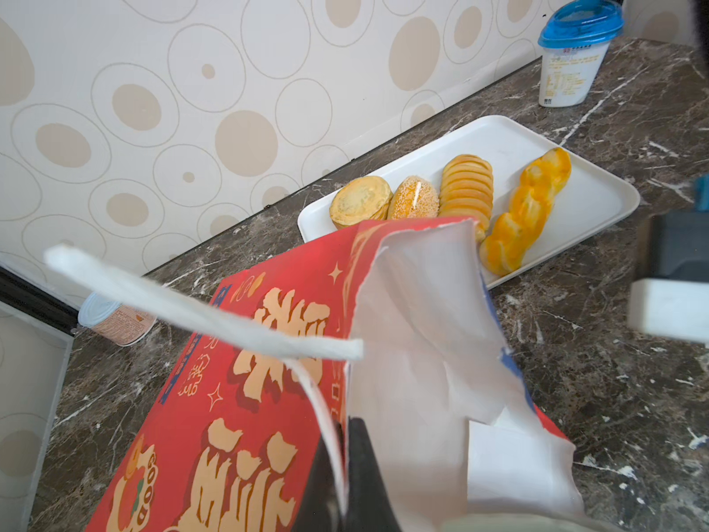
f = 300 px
* **the spot at pixel [487, 52] distance from viewpoint:** 597mm.
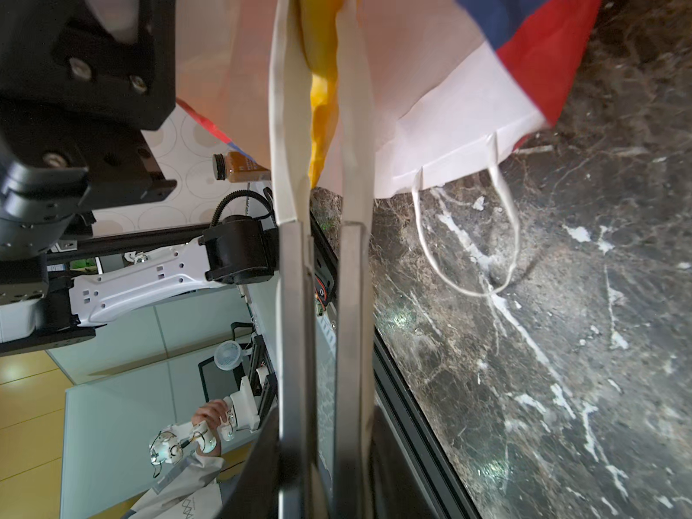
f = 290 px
* **the spot at pixel [77, 302] distance from viewpoint:** 361mm.
